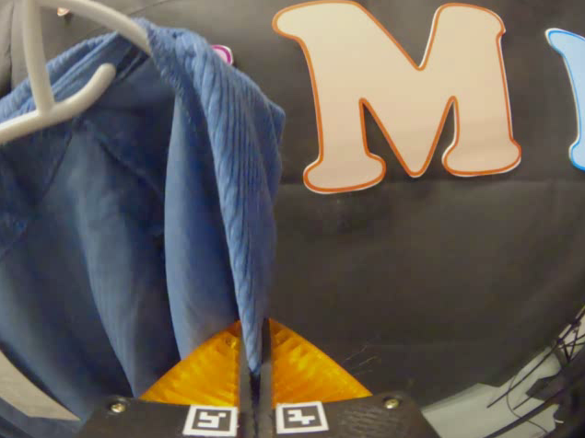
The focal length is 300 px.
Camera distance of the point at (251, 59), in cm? Around 34.9 centimeters.
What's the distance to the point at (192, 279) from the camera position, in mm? Around 116 millimeters.
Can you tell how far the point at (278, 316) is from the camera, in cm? Around 50.6 centimeters.
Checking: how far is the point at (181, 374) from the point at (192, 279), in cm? Around 4.6 centimeters.
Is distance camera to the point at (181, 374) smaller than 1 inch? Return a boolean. False
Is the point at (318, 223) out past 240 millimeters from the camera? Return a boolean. True
